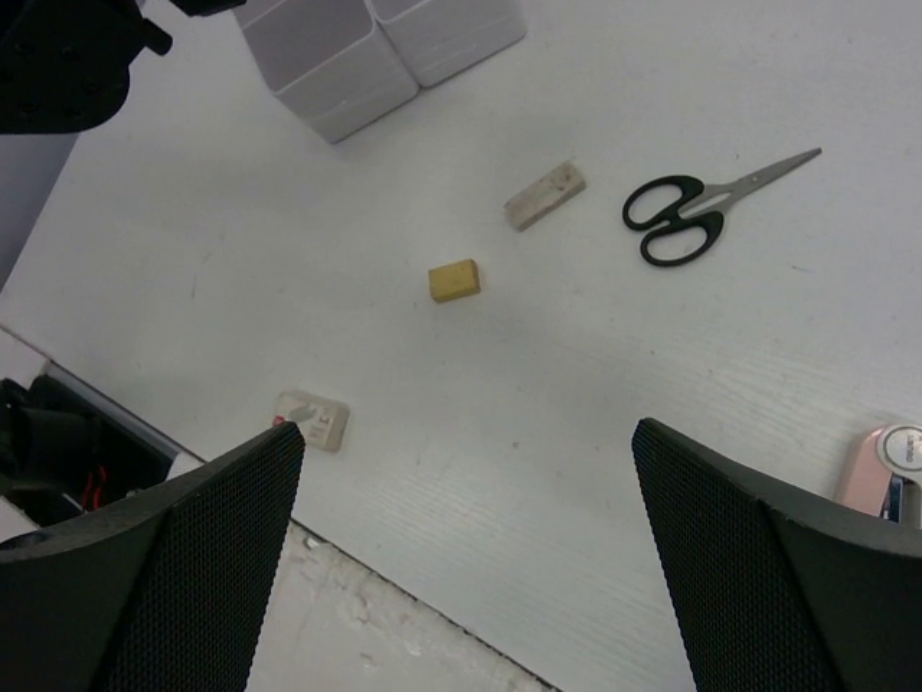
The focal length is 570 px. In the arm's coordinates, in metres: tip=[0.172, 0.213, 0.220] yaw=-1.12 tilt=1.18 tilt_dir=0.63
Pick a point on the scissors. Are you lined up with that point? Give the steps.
Scissors: pixel (667, 222)
Where the gripper would land, going straight down: (606, 471)
Offset right in the picture ~ 0.047 m
Offset up in the picture ~ 0.152 m
Picture right, in the arm's axes = (cos(yaw), sin(yaw)) = (cos(-1.12), sin(-1.12)) = (0.436, -0.900)
Picture up, in the arm's axes = (-sin(yaw), cos(yaw)) = (0.900, 0.436)
Move = offset right * picture right + offset up * picture up = 0.047 * (0.436, -0.900) + 0.152 * (0.900, 0.436) = (0.157, 0.024) m
New position = tip + move = (0.172, 0.213) + (0.157, 0.024) = (0.329, 0.237) m
Length of the move = sqrt(0.157**2 + 0.024**2) = 0.159 m
Lined up (within 0.02 m)? 0.159 >= 0.02, so no
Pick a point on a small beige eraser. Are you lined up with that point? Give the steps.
Small beige eraser: pixel (321, 418)
Where the gripper would land, going straight down: (606, 471)
Offset right in the picture ~ -0.191 m
Offset up in the picture ~ 0.039 m
Picture right, in the arm's axes = (cos(yaw), sin(yaw)) = (cos(-1.12), sin(-1.12)) = (0.436, -0.900)
Picture up, in the arm's axes = (-sin(yaw), cos(yaw)) = (0.900, 0.436)
Move = offset right * picture right + offset up * picture up = -0.191 * (0.436, -0.900) + 0.039 * (0.900, 0.436) = (-0.048, 0.189) m
New position = tip + move = (0.172, 0.213) + (-0.048, 0.189) = (0.124, 0.402) m
Length of the move = sqrt((-0.048)**2 + 0.189**2) = 0.195 m
Lined up (within 0.02 m)? 0.195 >= 0.02, so no
